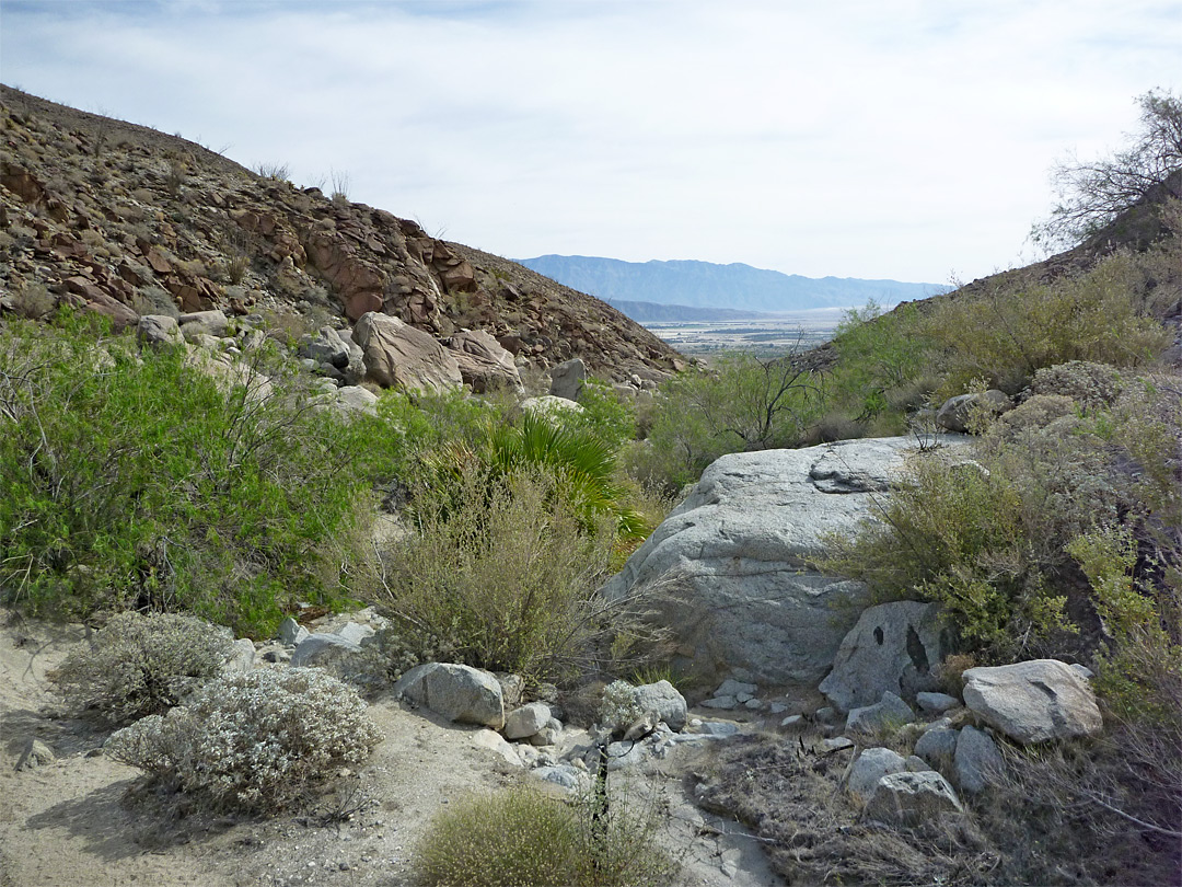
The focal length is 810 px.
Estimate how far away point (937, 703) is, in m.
4.117
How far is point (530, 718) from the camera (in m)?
4.586
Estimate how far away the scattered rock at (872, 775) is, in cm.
353.9
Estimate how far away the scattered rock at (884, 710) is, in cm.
418.0
